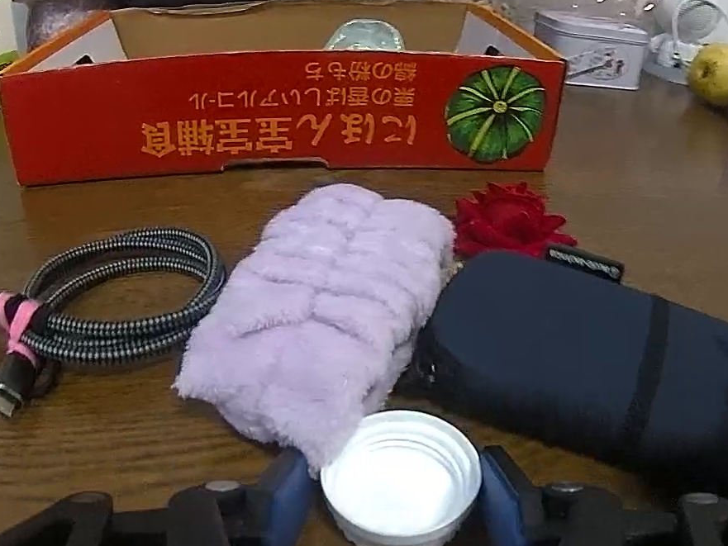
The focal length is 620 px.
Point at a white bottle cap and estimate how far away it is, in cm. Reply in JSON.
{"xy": [401, 481], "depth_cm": 14.5}
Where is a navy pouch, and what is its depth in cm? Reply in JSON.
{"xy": [616, 366], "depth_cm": 17.3}
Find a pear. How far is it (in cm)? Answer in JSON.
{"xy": [719, 73], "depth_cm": 52.3}
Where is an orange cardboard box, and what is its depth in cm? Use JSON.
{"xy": [277, 122], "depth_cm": 31.9}
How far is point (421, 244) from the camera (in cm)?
19.2
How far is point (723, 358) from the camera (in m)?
0.173
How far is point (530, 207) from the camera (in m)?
0.246
